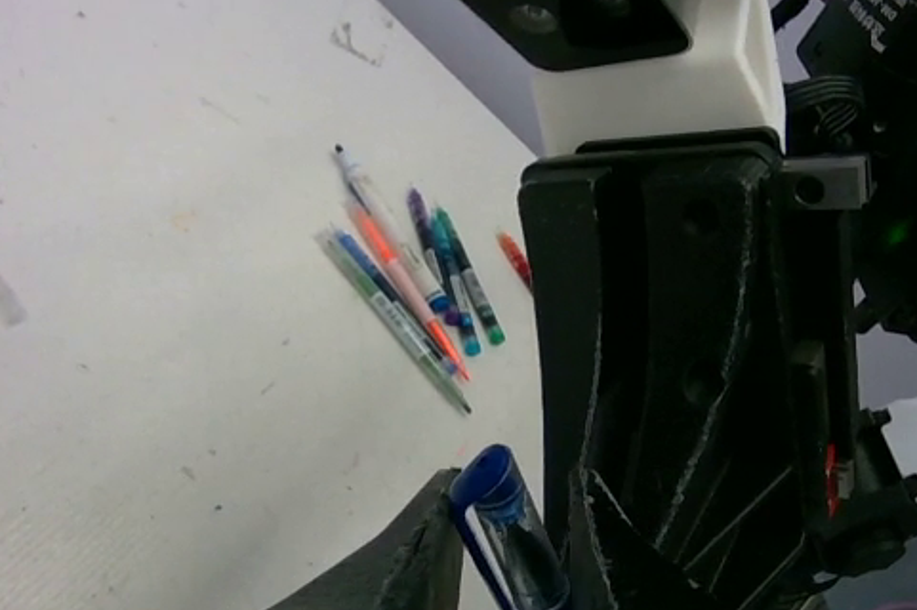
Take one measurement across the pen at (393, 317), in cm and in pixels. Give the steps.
Real size ≈ 14.6 cm
Opposite edges: (323, 232), (470, 412)
Apparent size = √((470 - 323)² + (412 - 232)²) = 232 px
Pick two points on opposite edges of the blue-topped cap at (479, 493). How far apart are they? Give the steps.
Real size ≈ 1.2 cm
Opposite edges: (455, 506), (520, 473)
Apparent size = √((520 - 455)² + (506 - 473)²) = 73 px
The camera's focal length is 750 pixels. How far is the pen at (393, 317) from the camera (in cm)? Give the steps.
Depth = focal length · real size / apparent size = 750 · 14.6 / 232 = 47.2 cm
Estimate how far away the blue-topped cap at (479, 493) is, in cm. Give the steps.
Depth = focal length · real size / apparent size = 750 · 1.2 / 73 = 12.3 cm
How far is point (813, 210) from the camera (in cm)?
15.6
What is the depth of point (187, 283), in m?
0.383
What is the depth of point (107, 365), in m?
0.333
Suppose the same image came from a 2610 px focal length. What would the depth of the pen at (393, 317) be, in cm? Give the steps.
Depth = focal length · real size / apparent size = 2610 · 14.6 / 232 = 164.2 cm
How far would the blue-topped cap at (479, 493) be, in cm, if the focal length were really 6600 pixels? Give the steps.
Depth = focal length · real size / apparent size = 6600 · 1.2 / 73 = 108.5 cm
